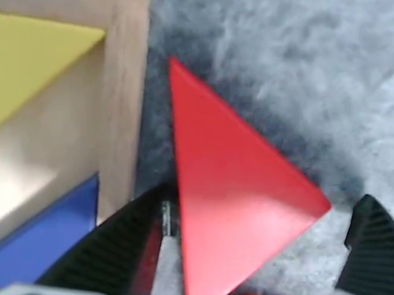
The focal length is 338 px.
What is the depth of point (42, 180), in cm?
11.4
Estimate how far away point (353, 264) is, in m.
0.09
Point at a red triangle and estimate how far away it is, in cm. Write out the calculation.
Pixel: (235, 173)
Endpoints: (178, 183), (303, 175)
Size in pixels = √((303 - 178)² + (183 - 175)²) = 125 px
Real size ≈ 3.9 cm
Depth = focal length · real size / size in pixels = 338 · 3.9 / 125 = 10.5 cm
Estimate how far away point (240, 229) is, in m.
0.11
